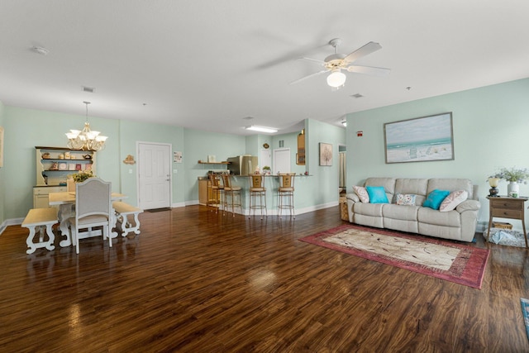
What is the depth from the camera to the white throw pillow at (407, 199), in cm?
458.2
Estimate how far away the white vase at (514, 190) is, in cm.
366.8
